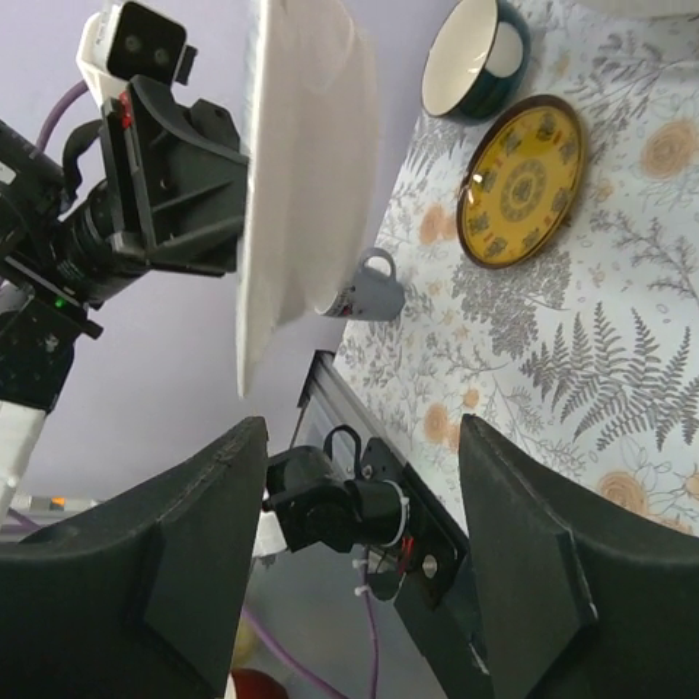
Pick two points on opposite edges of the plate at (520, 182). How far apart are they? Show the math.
Physical size: about 14.6 cm
Edges: (481, 264), (562, 101)
Apparent size = sqrt((562 - 481)^2 + (264 - 101)^2) = 182 px
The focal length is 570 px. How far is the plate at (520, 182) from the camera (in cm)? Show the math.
Depth = focal length * physical size / apparent size = 570 * 14.6 / 182 = 45.7 cm
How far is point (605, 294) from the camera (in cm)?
40.8
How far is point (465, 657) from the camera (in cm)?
47.0
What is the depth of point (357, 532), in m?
0.528
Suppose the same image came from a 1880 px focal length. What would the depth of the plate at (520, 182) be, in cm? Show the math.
Depth = focal length * physical size / apparent size = 1880 * 14.6 / 182 = 150.8 cm
